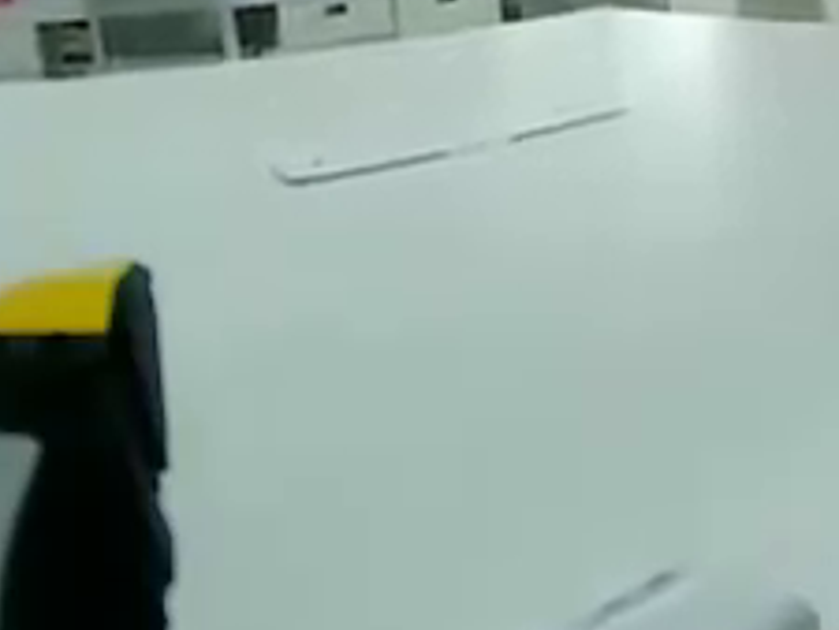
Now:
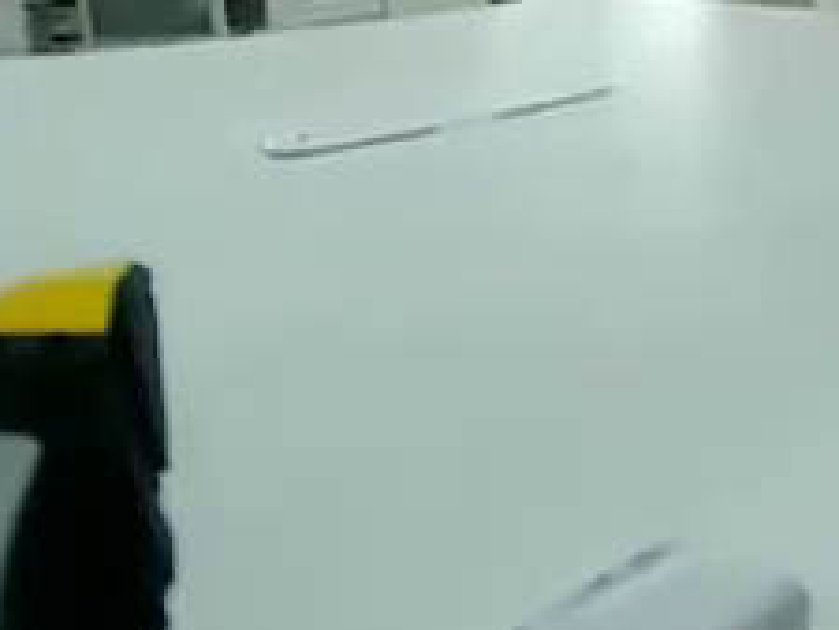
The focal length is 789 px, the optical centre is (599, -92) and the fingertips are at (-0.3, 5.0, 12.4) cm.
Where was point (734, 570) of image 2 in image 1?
[743, 589]
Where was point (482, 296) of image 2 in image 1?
[497, 320]
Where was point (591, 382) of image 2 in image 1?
[604, 405]
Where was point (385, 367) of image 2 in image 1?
[402, 391]
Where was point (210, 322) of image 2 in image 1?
[213, 325]
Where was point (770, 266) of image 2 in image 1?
[780, 286]
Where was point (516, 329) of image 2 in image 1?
[531, 353]
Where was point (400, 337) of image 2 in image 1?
[416, 361]
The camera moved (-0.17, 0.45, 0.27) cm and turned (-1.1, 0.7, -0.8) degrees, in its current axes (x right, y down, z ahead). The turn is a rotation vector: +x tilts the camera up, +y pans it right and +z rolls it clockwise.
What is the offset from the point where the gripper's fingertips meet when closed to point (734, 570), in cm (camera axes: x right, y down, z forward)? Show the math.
In image 1: (743, 589)
Lens distortion: large, but it mostly cancels out here
Without the rotation = (743, 589) rotated by (1.1, -0.7, 0.8) degrees = (722, 563)
Disparity in x = 722 - 734 = -12 px
Pixels from centre = 722 - 599 = 123 px
Depth = (focal length * move right - pixels from centre * move ahead) / disparity = (789 * (-0.17) - 123 * 0.27) / (-12) = (-134.13 - 33.21) / (-12) = -167.34 / (-12) = 13.9 cm
Right of the camera ~ 3.3 cm
Down from the camera ~ 16.1 cm
Offset = (right, down, depth) - fingertips = (3.3, 16.1, 13.9) - (-0.3, 5.0, 12.4) = (3.6, 11.1, 1.5) cm
Is that point where the fingertips would close? no
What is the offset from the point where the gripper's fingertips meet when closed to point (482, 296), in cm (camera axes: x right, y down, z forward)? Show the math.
In image 1: (497, 320)
Lens distortion: too large to triangulate
Depth ~ 30.5 cm
Right of the camera ~ -5.0 cm
Down from the camera ~ 16.6 cm
Offset = (right, down, depth) - fingertips = (-5.0, 16.6, 30.5) - (-0.3, 5.0, 12.4) = (-4.7, 11.6, 18.1) cm
Is that point where the fingertips would close? no
